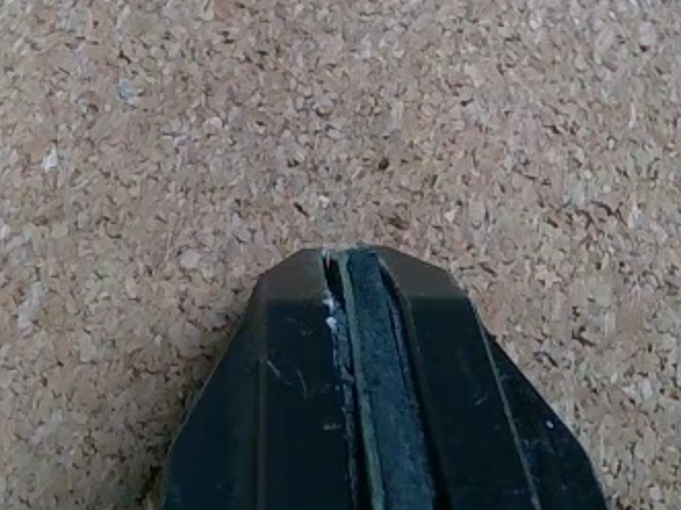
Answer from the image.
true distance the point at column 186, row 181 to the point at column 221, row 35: 1.0 inches
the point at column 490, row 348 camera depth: 3.0 inches
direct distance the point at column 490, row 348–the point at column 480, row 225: 1.5 inches
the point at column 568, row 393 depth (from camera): 4.1 inches
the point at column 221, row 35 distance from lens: 4.7 inches
